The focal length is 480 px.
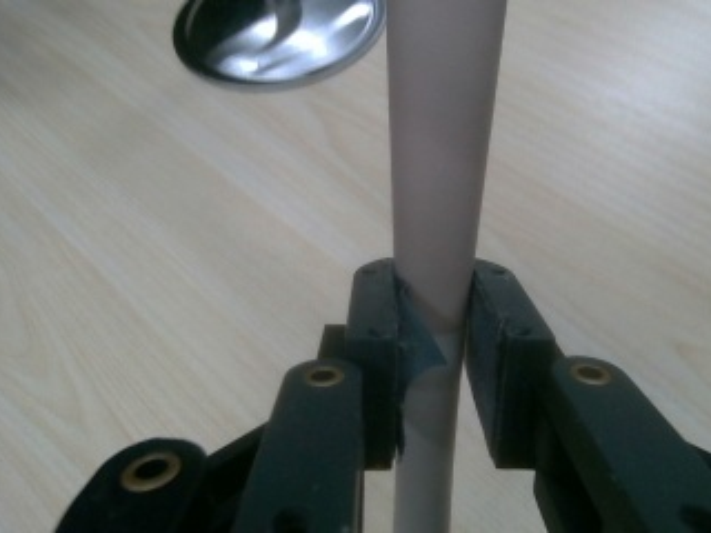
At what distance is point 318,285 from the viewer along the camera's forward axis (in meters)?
0.236

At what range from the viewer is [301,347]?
222mm

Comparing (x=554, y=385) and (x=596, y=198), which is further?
(x=596, y=198)

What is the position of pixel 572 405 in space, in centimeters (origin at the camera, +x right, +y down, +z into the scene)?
(2.9, 1.8, 6.2)

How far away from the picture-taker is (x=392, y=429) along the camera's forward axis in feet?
0.248

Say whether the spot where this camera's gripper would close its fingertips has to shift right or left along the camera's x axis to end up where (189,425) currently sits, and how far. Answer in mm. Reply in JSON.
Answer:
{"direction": "left", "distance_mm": 87}

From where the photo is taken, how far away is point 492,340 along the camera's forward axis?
78mm

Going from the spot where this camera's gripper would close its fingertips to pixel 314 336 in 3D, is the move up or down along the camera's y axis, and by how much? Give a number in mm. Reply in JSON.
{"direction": "down", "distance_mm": 26}

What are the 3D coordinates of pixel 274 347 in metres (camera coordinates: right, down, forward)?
(-0.037, 0.037, 0.224)

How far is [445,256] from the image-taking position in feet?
0.239

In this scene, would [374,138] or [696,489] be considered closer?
[696,489]

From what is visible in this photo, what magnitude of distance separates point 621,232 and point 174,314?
222 mm

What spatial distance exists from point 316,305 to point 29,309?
144 mm

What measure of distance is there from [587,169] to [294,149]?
162mm

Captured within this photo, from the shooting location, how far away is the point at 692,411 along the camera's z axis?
0.613 feet

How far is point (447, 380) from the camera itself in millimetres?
94

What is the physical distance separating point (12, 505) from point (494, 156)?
0.274 m

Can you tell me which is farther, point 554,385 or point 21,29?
point 21,29

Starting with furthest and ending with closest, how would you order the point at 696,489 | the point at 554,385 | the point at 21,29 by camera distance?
the point at 21,29
the point at 554,385
the point at 696,489

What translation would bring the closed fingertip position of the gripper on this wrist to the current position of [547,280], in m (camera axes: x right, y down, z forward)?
(0.075, 0.000, 0.111)

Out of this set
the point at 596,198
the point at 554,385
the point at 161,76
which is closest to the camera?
the point at 554,385

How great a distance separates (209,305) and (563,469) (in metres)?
0.199

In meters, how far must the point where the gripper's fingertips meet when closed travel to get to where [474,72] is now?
0.063

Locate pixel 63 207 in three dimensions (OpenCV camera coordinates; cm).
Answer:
(-16.2, -3.3, 27.8)

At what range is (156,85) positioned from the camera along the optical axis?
12.59 inches

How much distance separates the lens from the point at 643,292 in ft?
0.702

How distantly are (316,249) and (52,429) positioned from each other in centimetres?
14.1
